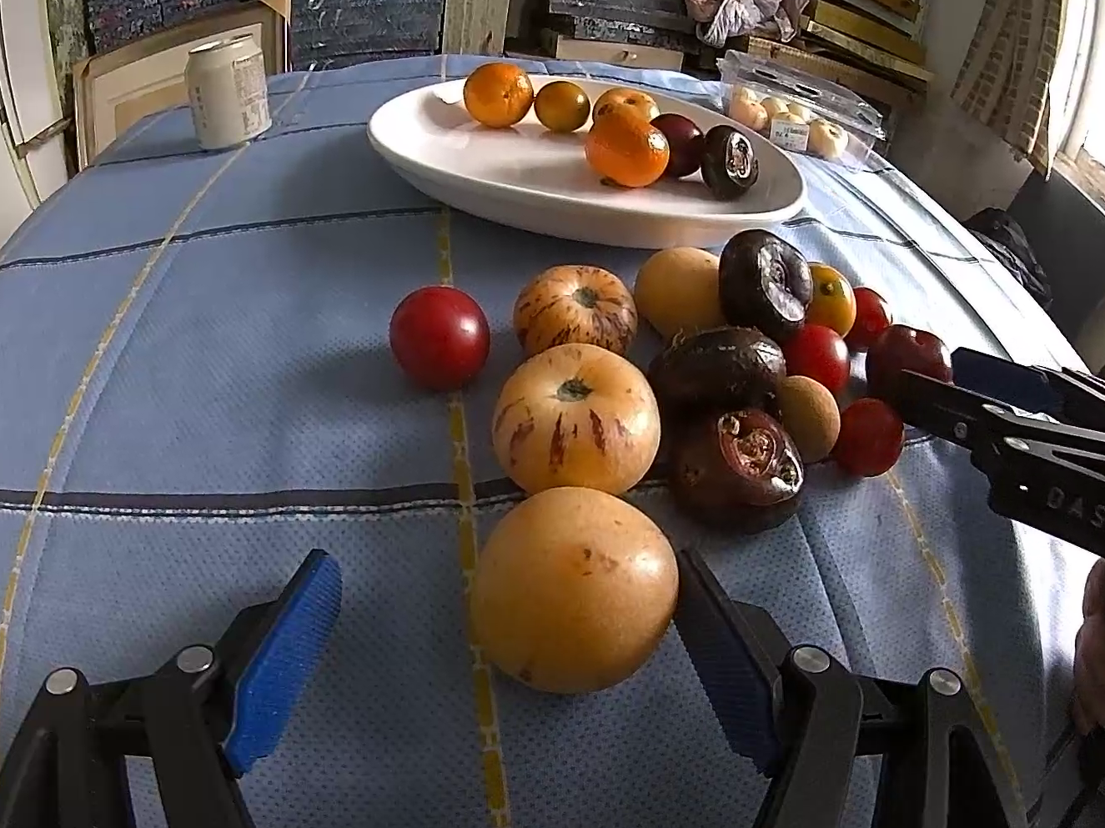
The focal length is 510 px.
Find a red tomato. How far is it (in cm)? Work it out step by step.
Pixel: (440, 328)
Endpoints: (403, 299), (476, 373)
Apparent span = sqrt((476 - 403)^2 + (373 - 299)^2) = 104 px
True span ≈ 3.3 cm
Depth = focal length * true span / apparent span = 510 * 3.3 / 104 = 16.2 cm
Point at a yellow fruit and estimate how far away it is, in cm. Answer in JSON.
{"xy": [676, 290], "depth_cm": 17.2}
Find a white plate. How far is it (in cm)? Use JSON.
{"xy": [560, 197], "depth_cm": 18.1}
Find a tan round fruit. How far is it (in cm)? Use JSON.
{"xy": [575, 588], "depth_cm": 9.4}
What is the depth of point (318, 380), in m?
0.17
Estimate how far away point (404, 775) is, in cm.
9.4
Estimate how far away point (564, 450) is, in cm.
12.5
